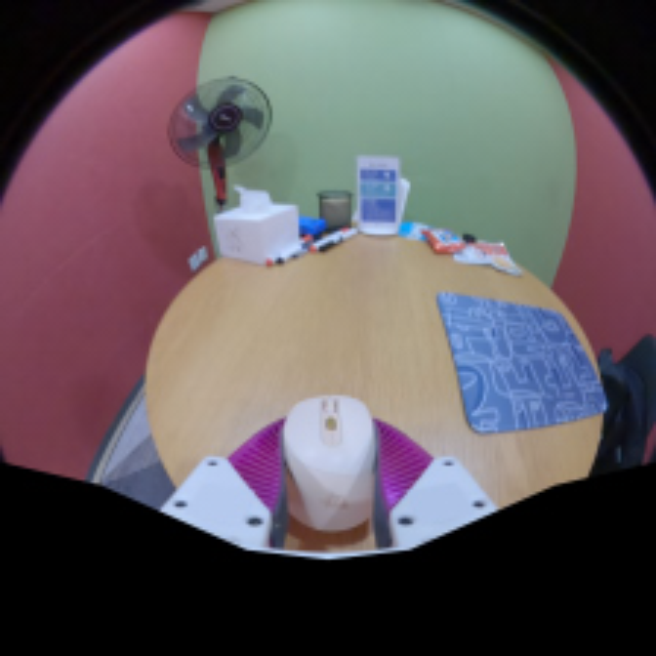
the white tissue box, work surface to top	3.6 inches
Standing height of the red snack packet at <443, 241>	1.3 inches
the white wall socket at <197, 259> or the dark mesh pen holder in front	the dark mesh pen holder
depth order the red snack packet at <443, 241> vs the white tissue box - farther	the red snack packet
